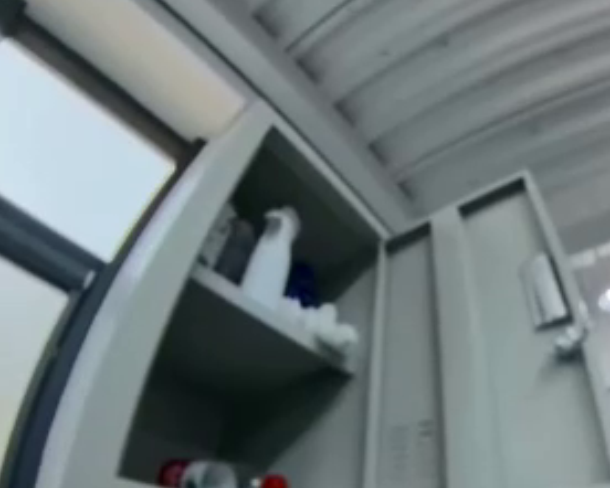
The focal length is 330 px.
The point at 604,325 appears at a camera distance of 459.3 centimeters.
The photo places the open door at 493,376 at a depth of 26.9 centimeters.
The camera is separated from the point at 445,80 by 132.2 centimeters.
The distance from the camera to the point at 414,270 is 46.6 centimeters.
